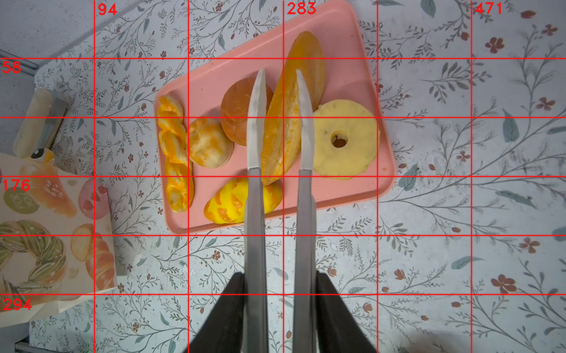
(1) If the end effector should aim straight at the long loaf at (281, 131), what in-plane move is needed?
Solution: It needs 3mm to the right and 21mm up.
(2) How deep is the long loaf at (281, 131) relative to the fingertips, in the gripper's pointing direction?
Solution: That'd be 172mm.
